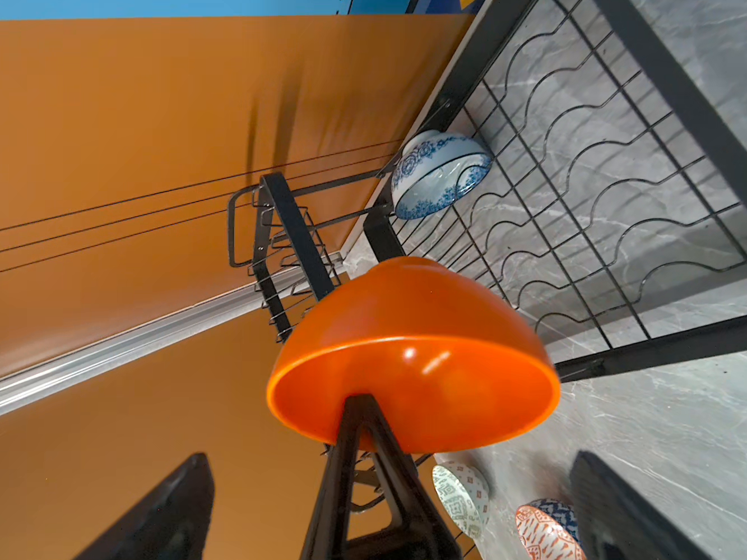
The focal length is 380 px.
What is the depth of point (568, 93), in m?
0.339
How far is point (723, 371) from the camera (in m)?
0.305
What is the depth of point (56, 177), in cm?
33.3
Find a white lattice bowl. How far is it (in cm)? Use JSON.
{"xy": [461, 485], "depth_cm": 61.4}
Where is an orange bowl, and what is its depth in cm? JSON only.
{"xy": [375, 331], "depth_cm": 12.7}
